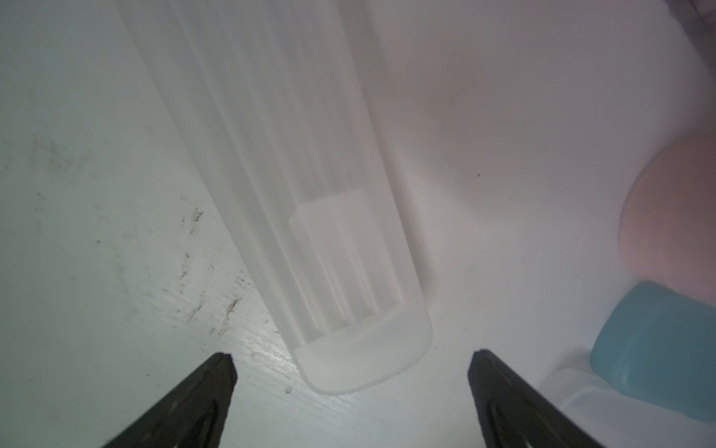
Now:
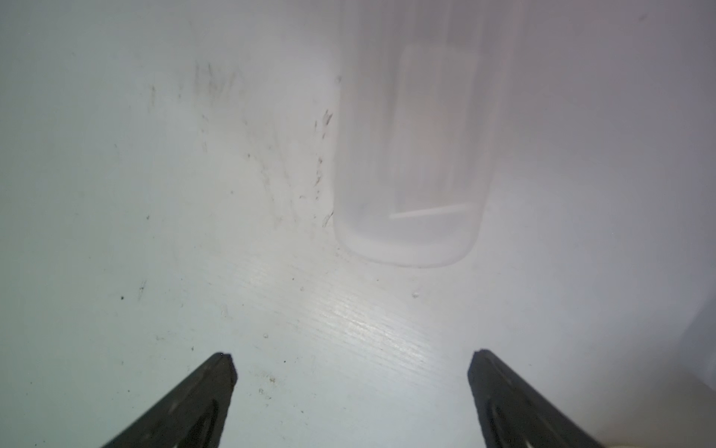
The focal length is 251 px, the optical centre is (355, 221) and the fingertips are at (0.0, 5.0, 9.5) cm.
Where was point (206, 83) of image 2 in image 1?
[47, 159]
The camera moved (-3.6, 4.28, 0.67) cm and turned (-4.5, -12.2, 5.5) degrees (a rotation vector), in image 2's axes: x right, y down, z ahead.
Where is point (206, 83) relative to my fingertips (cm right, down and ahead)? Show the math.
In image 1: (47, 159)
Lens distortion: small
Corrected for the turn = (47, 159) rotated by (4.5, 12.2, -5.5) degrees = (147, 174)
Disparity in y = 174 - 83 = 91 px
Pixels from centre = 174 - 221 = -47 px
Depth = (focal length * move down - pixels from centre * move ahead) / disparity = (251 * 4.28 - (-47) * 0.67) / 91 = (1074.28 - (-31.49)) / 91 = 1105.77 / 91 = 12.2 cm
Right of the camera: about -7.3 cm
Down from the camera: about -6.3 cm
Offset = (right, down, depth) - fingertips = (-7.3, -6.3, 12.2) - (0.0, 5.0, 9.5) = (-7.3, -11.3, 2.7) cm
Between the fingers? no
